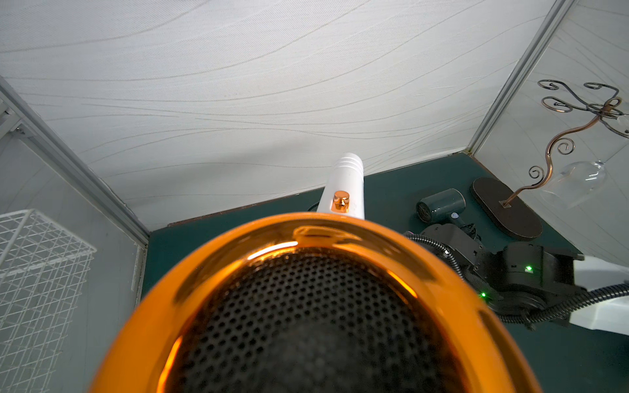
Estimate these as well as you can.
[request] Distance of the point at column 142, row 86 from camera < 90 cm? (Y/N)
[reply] Y
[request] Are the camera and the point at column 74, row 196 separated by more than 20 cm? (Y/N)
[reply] Y
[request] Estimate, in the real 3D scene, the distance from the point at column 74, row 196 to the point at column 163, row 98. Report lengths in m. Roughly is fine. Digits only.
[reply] 0.28
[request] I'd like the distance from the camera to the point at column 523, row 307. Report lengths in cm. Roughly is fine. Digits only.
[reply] 26
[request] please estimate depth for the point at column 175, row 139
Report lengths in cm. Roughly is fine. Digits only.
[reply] 47
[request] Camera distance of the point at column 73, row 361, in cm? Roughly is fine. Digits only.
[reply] 39
